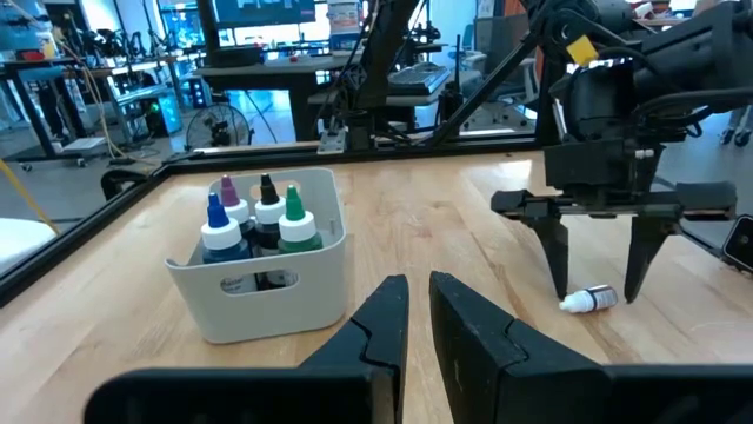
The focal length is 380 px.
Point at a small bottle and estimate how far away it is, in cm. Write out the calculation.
Location: (592, 299)
Endpoints: (560, 307), (617, 293)
Span in pixels = √((617 − 560)² + (307 − 293)²) = 59 px
Actual span ≈ 4.9 cm
Depth = focal length × actual span ÷ span in pixels = 380 × 4.9 ÷ 59 = 31.6 cm
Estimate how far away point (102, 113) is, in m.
3.63
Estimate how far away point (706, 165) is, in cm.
289.3
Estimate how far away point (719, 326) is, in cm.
30.0
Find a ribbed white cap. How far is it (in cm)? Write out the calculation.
Location: (220, 239)
Endpoints: (203, 239), (238, 231)
Span in pixels = √((238 − 203)² + (239 − 231)²) = 36 px
Actual span ≈ 2.5 cm
Depth = focal length × actual span ÷ span in pixels = 380 × 2.5 ÷ 36 = 26.4 cm
